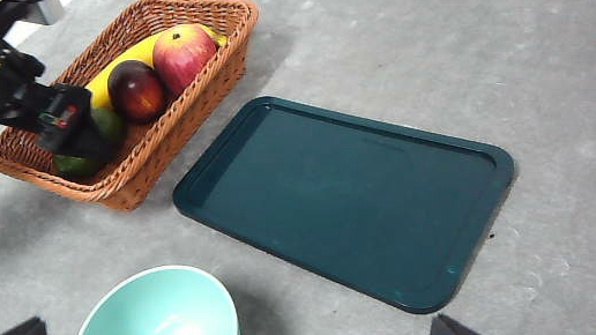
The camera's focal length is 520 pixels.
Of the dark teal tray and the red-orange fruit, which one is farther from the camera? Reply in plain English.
That would be the red-orange fruit.

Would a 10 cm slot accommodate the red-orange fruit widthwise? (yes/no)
Yes.

